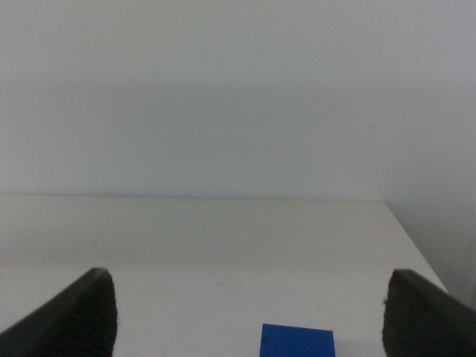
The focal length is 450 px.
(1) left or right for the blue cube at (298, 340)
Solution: Right.
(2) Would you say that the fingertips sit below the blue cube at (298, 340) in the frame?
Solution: No.
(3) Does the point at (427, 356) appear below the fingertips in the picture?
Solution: Yes.
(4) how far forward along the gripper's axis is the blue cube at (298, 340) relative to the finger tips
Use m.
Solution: Looks like 0.17 meters.
